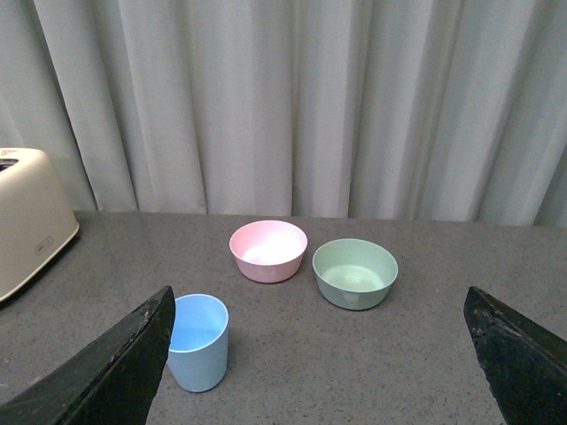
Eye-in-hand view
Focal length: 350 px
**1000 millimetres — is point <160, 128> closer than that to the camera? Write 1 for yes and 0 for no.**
1

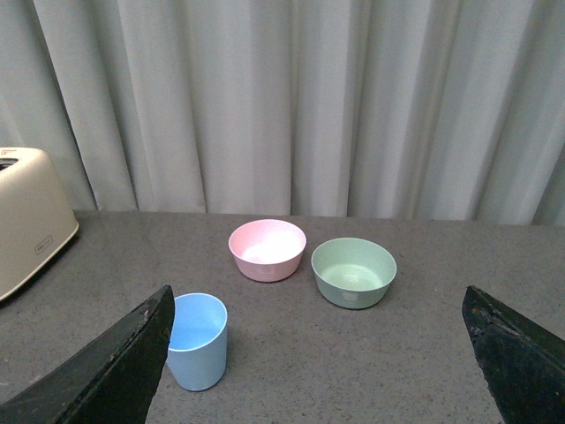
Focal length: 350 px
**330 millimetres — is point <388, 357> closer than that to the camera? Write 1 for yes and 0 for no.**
0

